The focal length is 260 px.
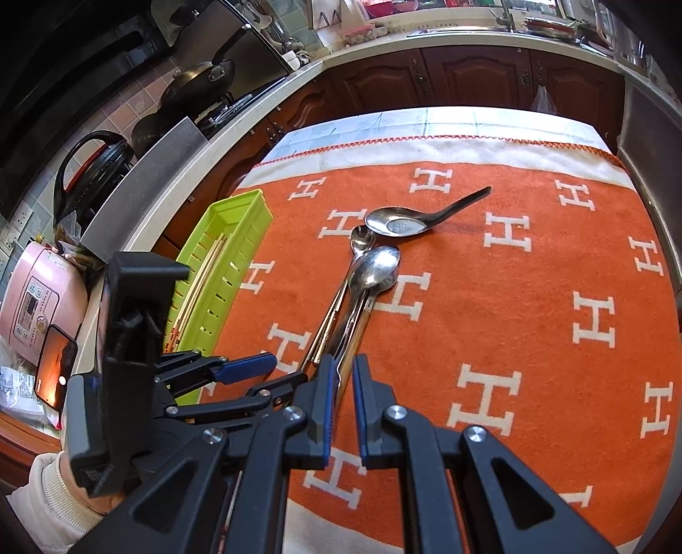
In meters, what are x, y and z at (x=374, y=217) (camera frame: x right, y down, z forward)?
(0.032, -0.075, 0.249)

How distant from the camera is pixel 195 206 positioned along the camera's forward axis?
0.449 meters

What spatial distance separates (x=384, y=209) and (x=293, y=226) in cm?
12.1

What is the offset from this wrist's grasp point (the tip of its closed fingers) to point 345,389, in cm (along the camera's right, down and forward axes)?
(0.2, 3.6, 6.0)

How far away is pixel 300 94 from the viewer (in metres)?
0.628

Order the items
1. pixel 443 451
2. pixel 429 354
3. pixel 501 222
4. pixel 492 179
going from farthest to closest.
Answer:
pixel 492 179 > pixel 501 222 > pixel 429 354 > pixel 443 451

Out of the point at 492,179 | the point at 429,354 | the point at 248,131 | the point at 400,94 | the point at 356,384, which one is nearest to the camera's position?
the point at 356,384

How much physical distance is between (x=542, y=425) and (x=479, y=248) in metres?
0.154

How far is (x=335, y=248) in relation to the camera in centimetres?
26.7

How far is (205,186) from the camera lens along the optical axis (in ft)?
1.497

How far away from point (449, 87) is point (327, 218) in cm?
77.7

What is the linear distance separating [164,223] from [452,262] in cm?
46.0

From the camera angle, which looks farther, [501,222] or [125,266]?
[501,222]

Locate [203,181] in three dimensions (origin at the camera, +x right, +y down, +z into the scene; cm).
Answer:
(-28.6, -23.3, 44.9)

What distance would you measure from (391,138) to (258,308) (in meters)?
0.309

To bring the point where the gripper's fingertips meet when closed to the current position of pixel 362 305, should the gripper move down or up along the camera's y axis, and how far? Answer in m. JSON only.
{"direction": "up", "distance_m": 0.027}

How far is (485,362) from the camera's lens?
0.159 m

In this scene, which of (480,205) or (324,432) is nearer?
(324,432)

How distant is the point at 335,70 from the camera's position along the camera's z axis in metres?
0.684

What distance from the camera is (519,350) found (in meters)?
0.151

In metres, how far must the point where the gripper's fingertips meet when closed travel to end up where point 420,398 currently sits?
0.074

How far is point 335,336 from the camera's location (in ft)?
0.682

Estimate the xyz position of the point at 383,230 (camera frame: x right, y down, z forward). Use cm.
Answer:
(3.9, -5.9, 23.9)

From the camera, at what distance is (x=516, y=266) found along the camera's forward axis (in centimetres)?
18.1

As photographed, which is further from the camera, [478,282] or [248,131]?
[248,131]

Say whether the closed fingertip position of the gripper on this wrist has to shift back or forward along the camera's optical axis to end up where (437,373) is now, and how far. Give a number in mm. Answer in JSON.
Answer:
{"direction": "forward", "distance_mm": 40}

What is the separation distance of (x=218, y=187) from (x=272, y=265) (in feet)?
1.104
